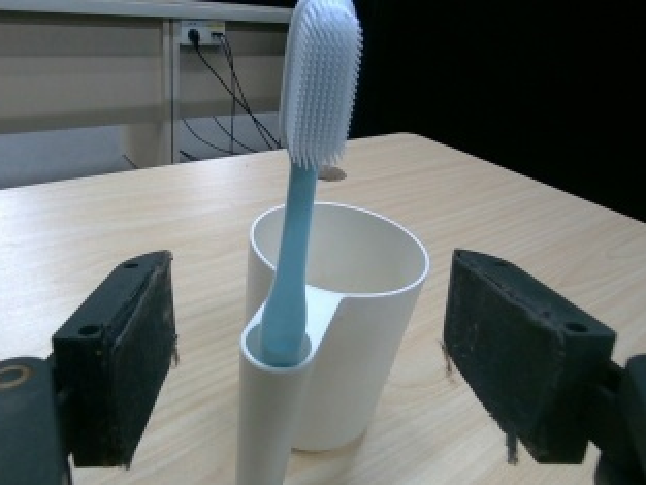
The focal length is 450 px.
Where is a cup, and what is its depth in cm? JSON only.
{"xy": [353, 331], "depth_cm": 16.5}
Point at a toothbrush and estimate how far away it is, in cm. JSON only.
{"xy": [323, 44], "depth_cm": 7.5}
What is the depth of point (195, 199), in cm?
42.8
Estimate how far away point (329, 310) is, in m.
0.147
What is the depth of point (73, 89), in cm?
140.2
